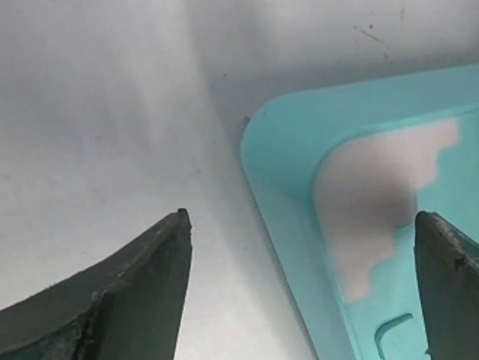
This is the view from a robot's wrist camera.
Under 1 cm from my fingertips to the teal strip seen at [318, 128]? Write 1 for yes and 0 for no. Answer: 0
